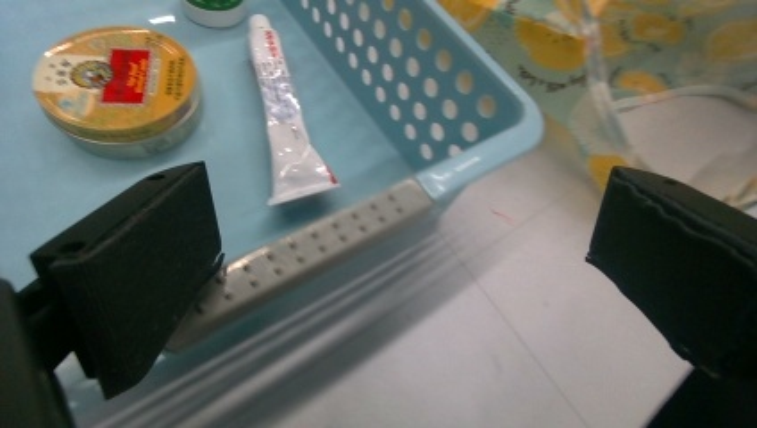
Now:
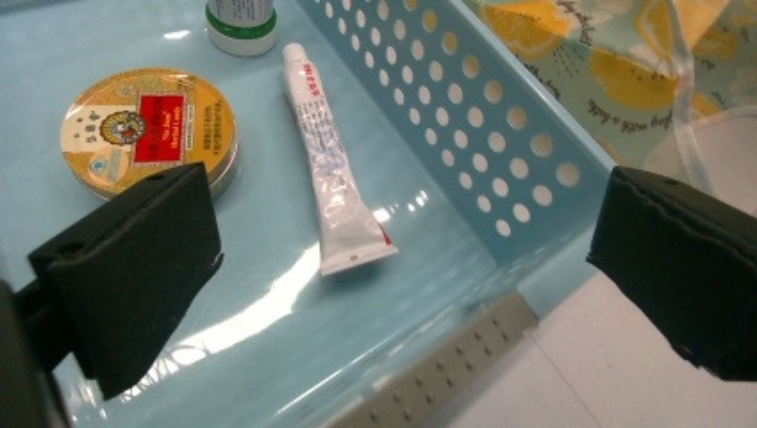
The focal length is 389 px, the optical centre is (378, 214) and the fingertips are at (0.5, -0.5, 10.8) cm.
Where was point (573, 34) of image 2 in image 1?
[500, 7]
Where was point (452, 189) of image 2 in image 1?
[400, 142]
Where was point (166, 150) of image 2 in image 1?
[130, 94]
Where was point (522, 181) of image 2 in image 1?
[453, 121]
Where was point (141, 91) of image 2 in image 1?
[112, 45]
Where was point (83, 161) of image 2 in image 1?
[52, 99]
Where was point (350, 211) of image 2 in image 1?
[300, 154]
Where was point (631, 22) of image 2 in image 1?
out of view
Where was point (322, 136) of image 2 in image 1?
[278, 90]
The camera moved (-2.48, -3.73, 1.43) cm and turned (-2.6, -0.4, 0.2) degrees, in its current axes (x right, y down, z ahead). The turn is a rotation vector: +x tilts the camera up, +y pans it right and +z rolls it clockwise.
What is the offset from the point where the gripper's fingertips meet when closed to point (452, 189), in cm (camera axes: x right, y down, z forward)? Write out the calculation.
Match in image 1: (400, 142)
Lens distortion: small
Corrected for the turn = (400, 142) rotated by (2.6, 0.4, -0.2) degrees = (403, 123)
Parallax in y = 123 − 189 = -66 px
Pixels from centre = 123 − 214 = -91 px
Depth = (focal length × move down − pixels from centre × move ahead) ÷ parallax = (389 × (-3.73) − (-91) × 1.43) ÷ (-66) = (-1450.97 − (-130.13)) ÷ (-66) = -1320.84 ÷ (-66) = 20.0 cm
Right of the camera = (x − centre x) × depth ÷ focal length = (452 − 378) × 20.0 ÷ 389 = 3.8 cm
Down from the camera = (y − centre y) × depth ÷ focal length = (189 − 214) × 20.0 ÷ 389 = -1.3 cm
Offset = (right, down, depth) − fingertips = (3.8, -1.3, 20.0) − (0.5, -0.5, 10.8) = (3.3, -0.8, 9.2) cm
Between the fingers? no
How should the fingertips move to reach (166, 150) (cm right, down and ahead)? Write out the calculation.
Match in image 1: (130, 94)
Lens distortion: small
Corrected for the turn = (130, 94) rotated by (2.6, 0.4, -0.2) degrees = (130, 76)
Parallax in y = 76 − 150 = -74 px
Pixels from centre = 76 − 214 = -138 px
Depth = (focal length × move down − pixels from centre × move ahead) ÷ parallax = (389 × (-3.73) − (-138) × 1.43) ÷ (-74) = (-1450.97 − (-197.34)) ÷ (-74) = -1253.63 ÷ (-74) = 16.9 cm
Right of the camera = (x − centre x) × depth ÷ focal length = (166 − 378) × 16.9 ÷ 389 = -9.2 cm
Down from the camera = (y − centre y) × depth ÷ focal length = (150 − 214) × 16.9 ÷ 389 = -2.8 cm
Offset = (right, down, depth) − fingertips = (-9.2, -2.8, 16.9) − (0.5, -0.5, 10.8) = (-9.7, -2.3, 6.1) cm
Between the fingers? no
